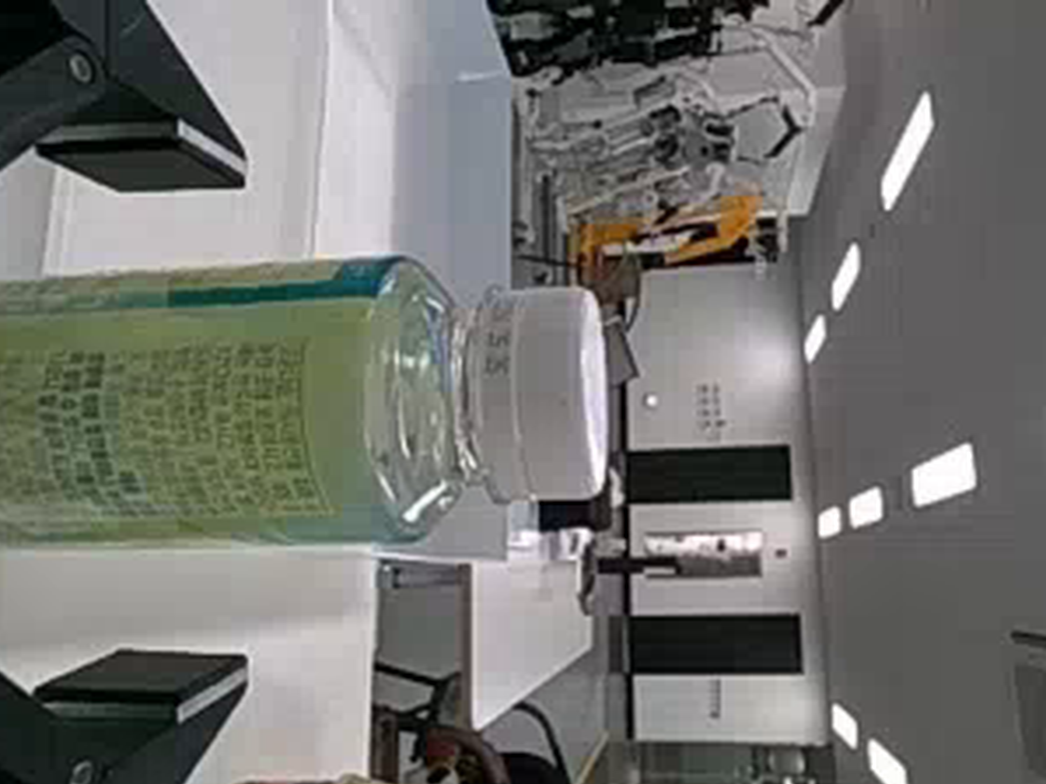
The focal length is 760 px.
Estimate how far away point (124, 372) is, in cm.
12.7
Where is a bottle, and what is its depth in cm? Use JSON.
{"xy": [264, 404], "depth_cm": 12.3}
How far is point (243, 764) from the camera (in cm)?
32.7
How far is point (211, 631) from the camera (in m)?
0.311
